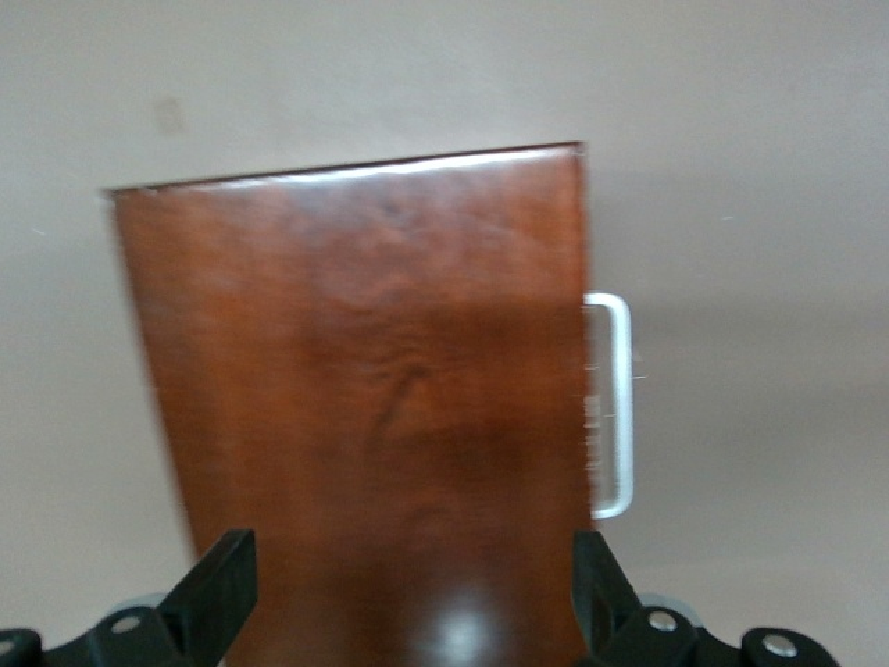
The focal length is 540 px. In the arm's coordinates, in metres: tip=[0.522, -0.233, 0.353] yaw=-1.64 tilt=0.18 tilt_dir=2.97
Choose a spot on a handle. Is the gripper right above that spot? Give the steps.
Handle: at (621, 485)
Going straight down, the gripper lands at: (435, 379)
Gap right in the image ~ 0.180 m
Gap up in the image ~ -0.190 m
Image right, in the arm's axes = (cos(yaw), sin(yaw)) = (cos(-1.64), sin(-1.64)) = (-0.069, -0.998)
Image up, in the arm's axes = (-sin(yaw), cos(yaw)) = (0.998, -0.069)
Move = gap right * image right + gap up * image up = 0.180 * (-0.069, -0.998) + (-0.190) * (0.998, -0.069) = (-0.202, -0.167) m
Goal = tip + move = (0.522, -0.233) + (-0.202, -0.167) = (0.320, -0.400) m
Length of the move = sqrt((-0.202)**2 + (-0.167)**2) = 0.262 m
Lined up (within 0.02 m)? 0.262 >= 0.02, so no
